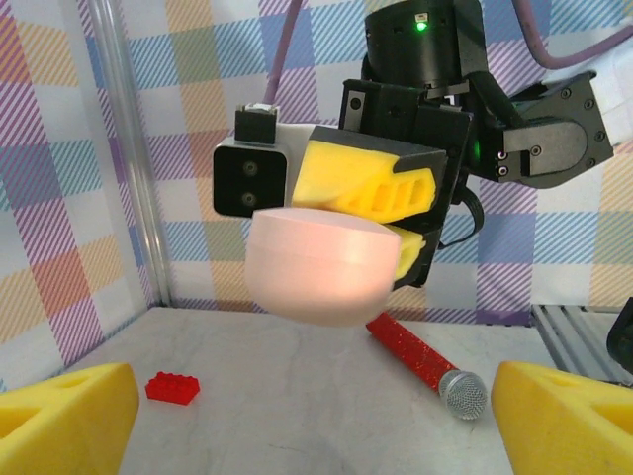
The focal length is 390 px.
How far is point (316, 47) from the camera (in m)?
0.644
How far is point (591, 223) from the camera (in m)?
0.611
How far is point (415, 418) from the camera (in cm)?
44.4
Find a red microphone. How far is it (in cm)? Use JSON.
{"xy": [435, 368], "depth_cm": 47.0}
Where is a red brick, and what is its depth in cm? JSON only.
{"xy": [173, 388], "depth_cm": 50.6}
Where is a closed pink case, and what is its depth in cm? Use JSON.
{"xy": [316, 267], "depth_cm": 10.9}
